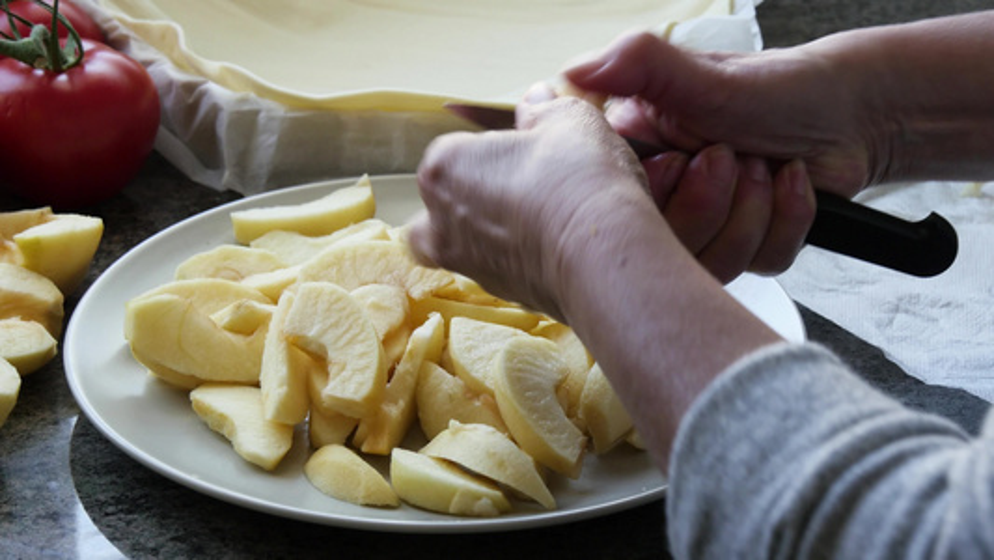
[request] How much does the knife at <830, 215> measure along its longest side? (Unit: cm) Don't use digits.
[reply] twenty centimetres
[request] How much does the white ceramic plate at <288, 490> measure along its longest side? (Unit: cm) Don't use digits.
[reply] twenty-eight centimetres
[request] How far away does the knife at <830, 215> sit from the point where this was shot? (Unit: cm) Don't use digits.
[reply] sixty-five centimetres
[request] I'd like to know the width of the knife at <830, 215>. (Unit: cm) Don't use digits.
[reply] two centimetres
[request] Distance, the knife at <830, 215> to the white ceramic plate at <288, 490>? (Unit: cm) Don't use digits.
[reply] twenty-three centimetres
